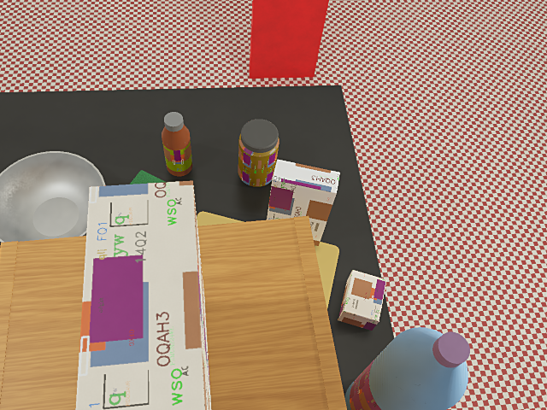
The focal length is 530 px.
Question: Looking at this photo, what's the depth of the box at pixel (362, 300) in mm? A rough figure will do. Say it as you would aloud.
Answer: Eight hundred one millimetres

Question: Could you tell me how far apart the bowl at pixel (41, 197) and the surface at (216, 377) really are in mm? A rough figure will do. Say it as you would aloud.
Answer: Five hundred seventy-six millimetres

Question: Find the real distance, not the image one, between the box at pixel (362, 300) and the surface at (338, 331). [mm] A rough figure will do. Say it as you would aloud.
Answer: Sixty-five millimetres

